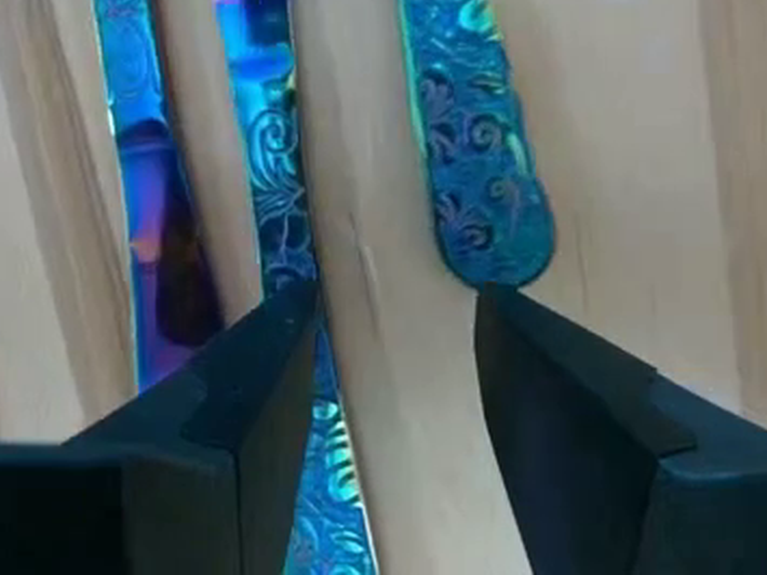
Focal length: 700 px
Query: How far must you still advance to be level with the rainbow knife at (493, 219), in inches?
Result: ~0.4 inches
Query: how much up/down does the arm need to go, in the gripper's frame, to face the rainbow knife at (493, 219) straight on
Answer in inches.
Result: up: 0.5 inches
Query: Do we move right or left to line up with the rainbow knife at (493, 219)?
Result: right
